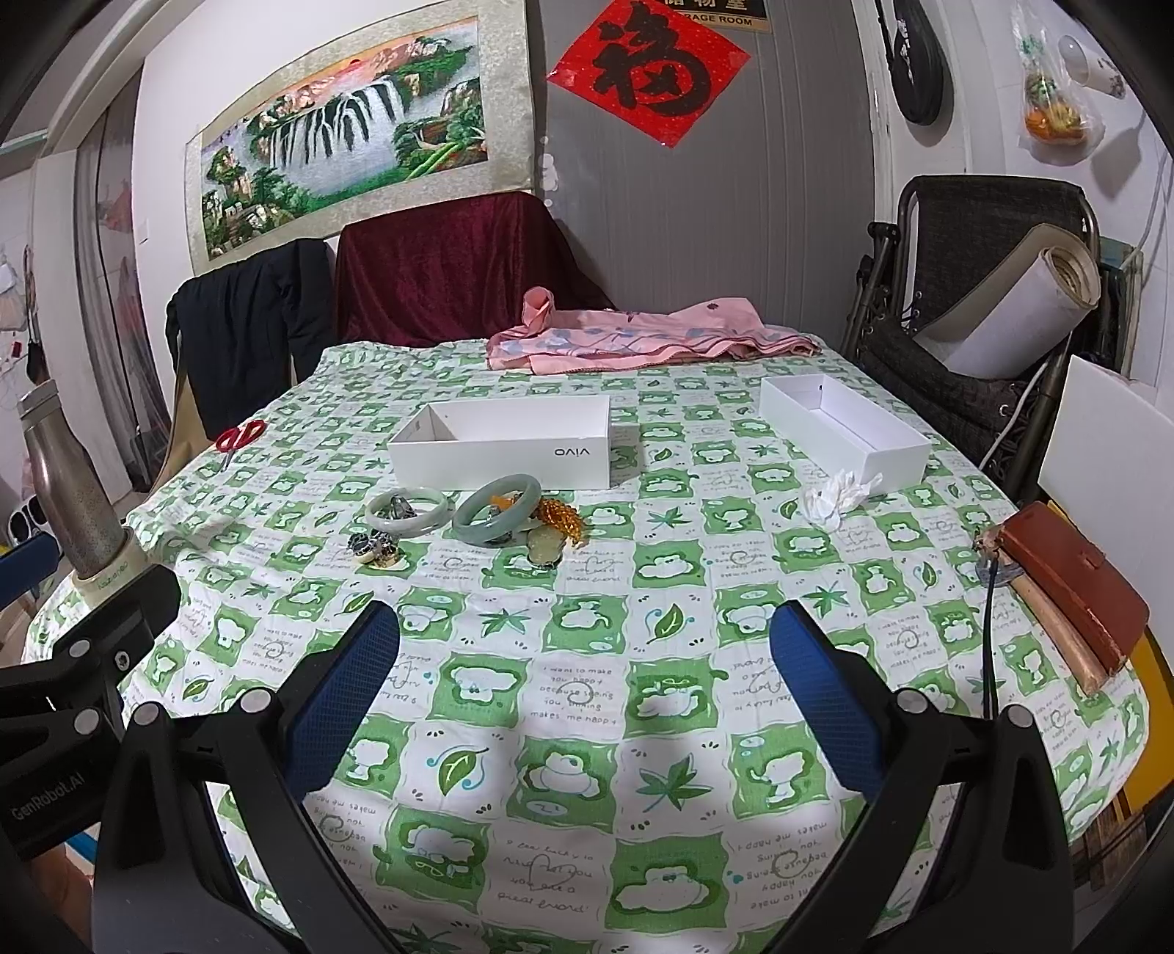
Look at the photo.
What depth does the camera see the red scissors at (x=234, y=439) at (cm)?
about 51.1 cm
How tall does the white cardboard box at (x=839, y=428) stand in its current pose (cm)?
about 4.2 cm
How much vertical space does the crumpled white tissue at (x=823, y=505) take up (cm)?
about 1.9 cm
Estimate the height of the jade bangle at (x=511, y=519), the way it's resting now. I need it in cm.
about 2.6 cm
